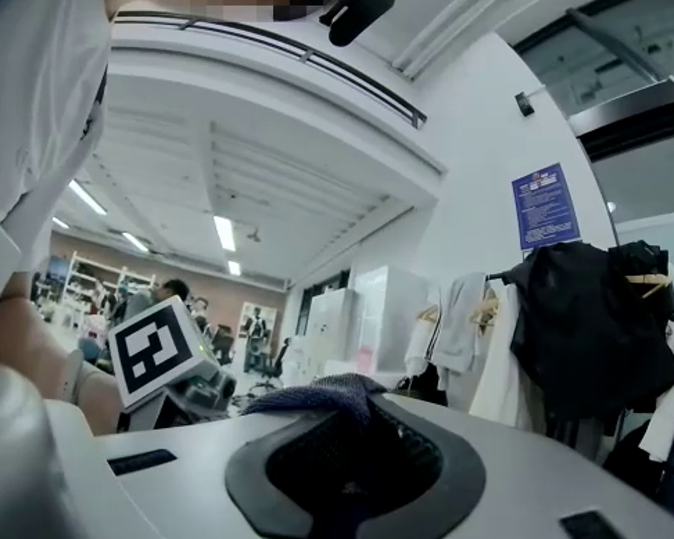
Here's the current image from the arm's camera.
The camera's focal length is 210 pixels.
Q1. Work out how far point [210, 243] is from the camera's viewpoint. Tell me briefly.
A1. Approximately 4.00 metres.

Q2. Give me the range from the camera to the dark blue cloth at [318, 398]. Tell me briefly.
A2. Maybe 0.09 metres.

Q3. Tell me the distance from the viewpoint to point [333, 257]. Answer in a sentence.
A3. It's roughly 3.27 metres from the lens.

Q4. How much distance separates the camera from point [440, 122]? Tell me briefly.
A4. About 1.78 metres from the camera.

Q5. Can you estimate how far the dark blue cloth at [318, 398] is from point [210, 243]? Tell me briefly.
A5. Roughly 4.71 metres.

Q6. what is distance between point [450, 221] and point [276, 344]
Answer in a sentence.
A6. They're about 4.88 metres apart.

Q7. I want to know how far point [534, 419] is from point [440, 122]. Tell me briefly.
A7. Roughly 2.48 metres in a straight line.

